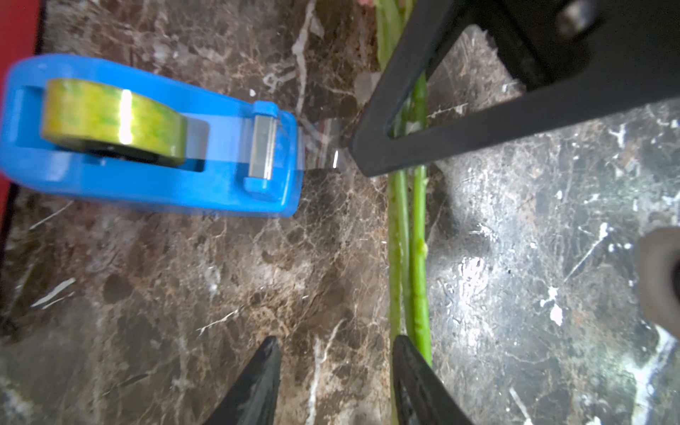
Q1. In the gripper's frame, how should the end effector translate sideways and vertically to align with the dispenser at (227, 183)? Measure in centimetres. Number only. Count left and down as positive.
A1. 5.1, -4.9

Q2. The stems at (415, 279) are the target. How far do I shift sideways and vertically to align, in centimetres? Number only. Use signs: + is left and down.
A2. -3.0, -2.5

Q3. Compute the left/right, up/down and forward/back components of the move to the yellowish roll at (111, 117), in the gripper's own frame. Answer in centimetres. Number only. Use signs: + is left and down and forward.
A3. 8.0, -7.8, 2.7

